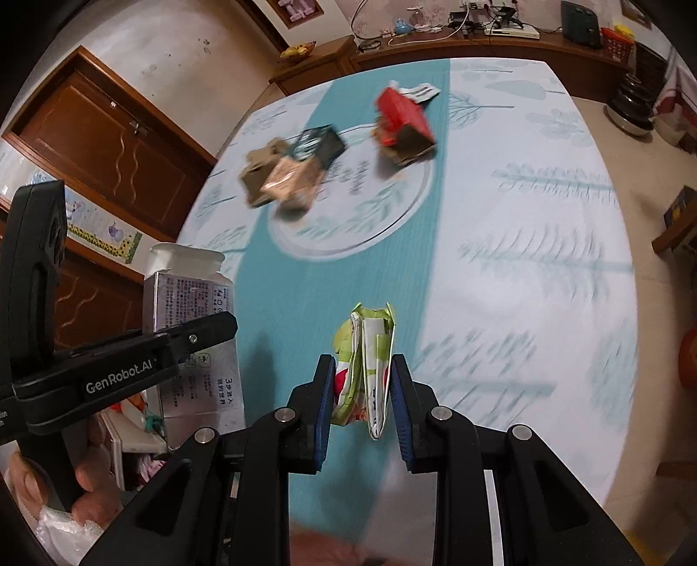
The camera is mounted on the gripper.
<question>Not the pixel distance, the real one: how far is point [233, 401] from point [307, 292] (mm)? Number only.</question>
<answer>107</answer>
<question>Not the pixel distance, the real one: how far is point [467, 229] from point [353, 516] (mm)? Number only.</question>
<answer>223</answer>
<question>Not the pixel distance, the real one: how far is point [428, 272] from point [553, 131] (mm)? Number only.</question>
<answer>205</answer>
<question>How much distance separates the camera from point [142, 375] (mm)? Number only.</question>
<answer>93</answer>
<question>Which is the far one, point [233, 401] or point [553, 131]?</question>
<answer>point [553, 131]</answer>
